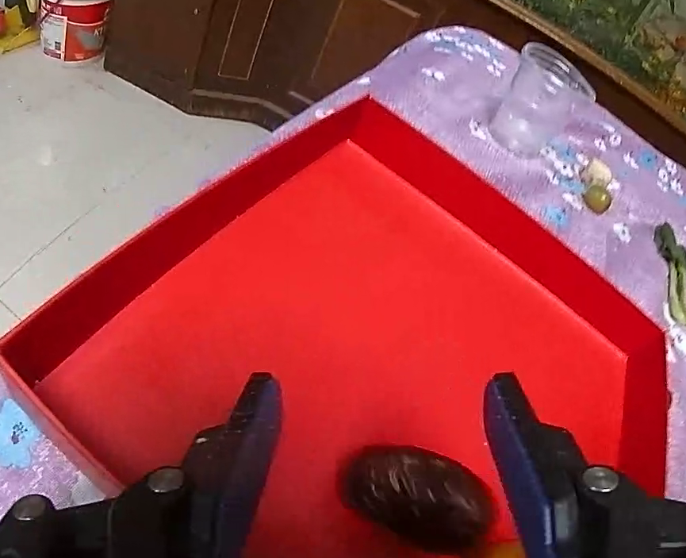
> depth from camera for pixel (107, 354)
Roughly 0.151 m.
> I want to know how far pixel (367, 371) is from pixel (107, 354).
Around 0.100 m, point to point.
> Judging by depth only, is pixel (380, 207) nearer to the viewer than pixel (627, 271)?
yes
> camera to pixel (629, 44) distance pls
1.071 m.
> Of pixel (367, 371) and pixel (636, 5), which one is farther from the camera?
pixel (636, 5)
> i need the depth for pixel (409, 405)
0.191 m from the camera.
